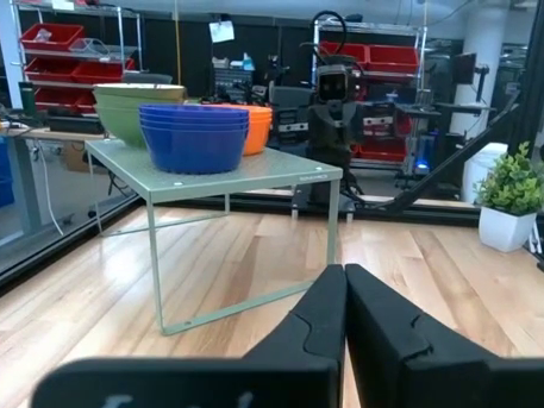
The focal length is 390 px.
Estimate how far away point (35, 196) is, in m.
2.65
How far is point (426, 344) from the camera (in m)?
0.06
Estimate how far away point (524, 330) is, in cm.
43.3
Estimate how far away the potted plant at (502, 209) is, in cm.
63.3
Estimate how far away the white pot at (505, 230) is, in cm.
63.0
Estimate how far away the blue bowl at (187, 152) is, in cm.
39.8
